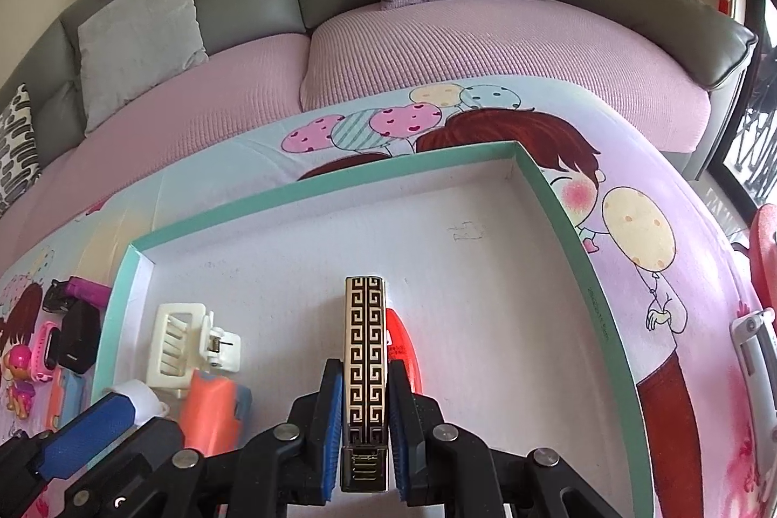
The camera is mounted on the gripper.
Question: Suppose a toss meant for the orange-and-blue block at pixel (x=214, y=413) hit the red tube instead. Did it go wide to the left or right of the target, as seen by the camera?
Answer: Right

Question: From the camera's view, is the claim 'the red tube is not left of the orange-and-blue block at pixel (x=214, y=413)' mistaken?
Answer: No

